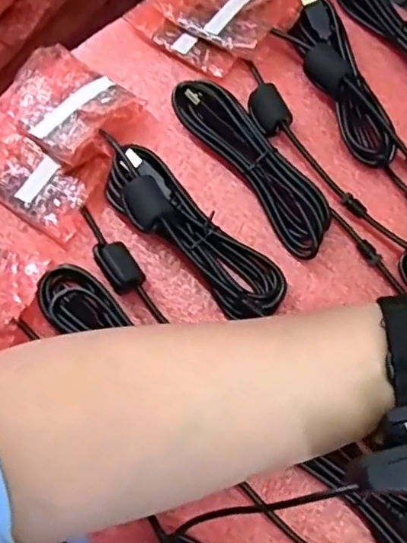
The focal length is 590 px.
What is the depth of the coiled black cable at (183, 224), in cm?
37.8
